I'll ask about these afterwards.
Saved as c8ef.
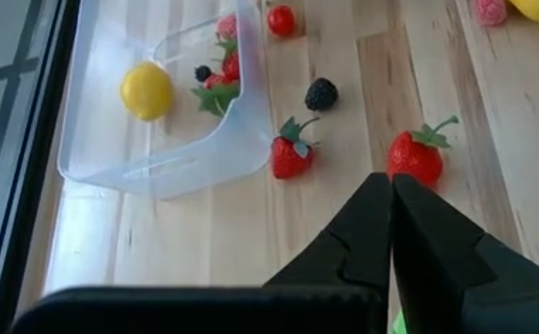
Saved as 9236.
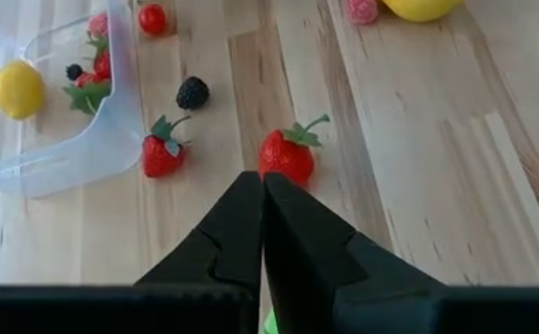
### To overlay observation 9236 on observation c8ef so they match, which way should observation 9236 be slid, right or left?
right

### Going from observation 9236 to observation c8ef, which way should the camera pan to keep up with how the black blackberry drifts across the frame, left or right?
right

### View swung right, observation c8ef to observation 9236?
yes

